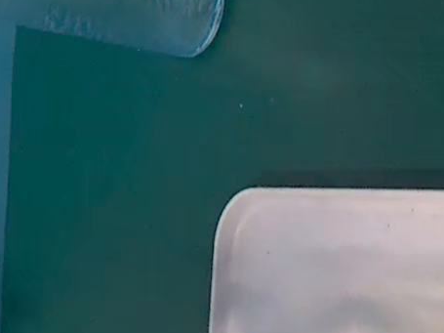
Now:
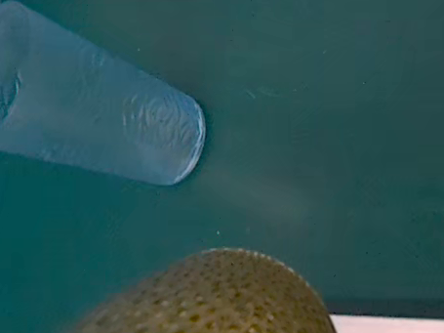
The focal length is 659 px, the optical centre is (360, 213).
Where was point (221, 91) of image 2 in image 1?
out of view
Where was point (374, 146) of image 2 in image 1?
out of view
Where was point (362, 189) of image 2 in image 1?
[389, 48]
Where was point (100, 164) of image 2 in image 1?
[110, 34]
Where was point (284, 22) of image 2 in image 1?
out of view
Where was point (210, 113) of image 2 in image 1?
out of view
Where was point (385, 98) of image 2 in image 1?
out of view
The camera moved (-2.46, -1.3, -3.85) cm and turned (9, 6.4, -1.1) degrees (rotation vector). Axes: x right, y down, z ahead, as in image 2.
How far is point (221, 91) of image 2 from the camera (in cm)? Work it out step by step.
In image 1: out of view, so can't triangulate
Depth by eye ≈ 48.3 cm
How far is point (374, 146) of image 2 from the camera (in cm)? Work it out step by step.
In image 1: out of view, so can't triangulate
Depth by eye ≈ 39.6 cm
